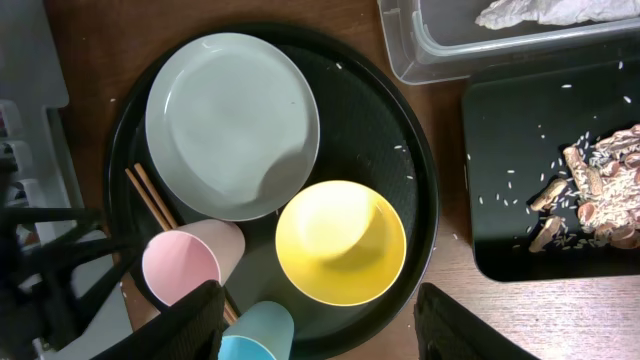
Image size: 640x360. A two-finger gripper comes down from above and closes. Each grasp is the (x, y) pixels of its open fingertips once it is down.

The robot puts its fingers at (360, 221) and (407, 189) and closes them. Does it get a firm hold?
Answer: Yes

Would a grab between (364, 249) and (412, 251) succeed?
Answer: Yes

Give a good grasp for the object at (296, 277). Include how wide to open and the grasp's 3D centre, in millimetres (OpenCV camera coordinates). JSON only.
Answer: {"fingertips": [[275, 213], [321, 227]], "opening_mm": 49, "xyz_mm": [-19, 42, 328]}

